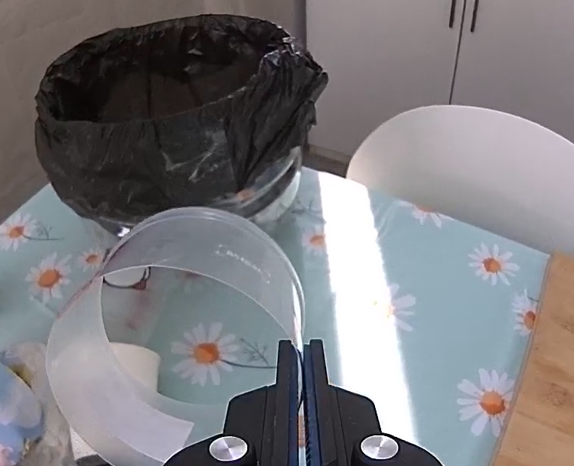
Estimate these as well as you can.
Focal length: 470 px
- camera-to-spot at pixel x=377, y=311 distance (m): 0.415
- the spot at pixel x=379, y=316 depth value (m): 0.410
- Euclidean the spot at pixel x=331, y=262–the spot at pixel x=379, y=316 (m): 0.077
- camera depth of the spot at pixel x=108, y=24 (m): 0.787
- lens-to-spot at pixel x=331, y=262 distance (m): 0.458
- the spot at pixel x=444, y=422 range from camera (m): 0.334
- camera-to-spot at pixel x=151, y=328 distance (m): 0.408
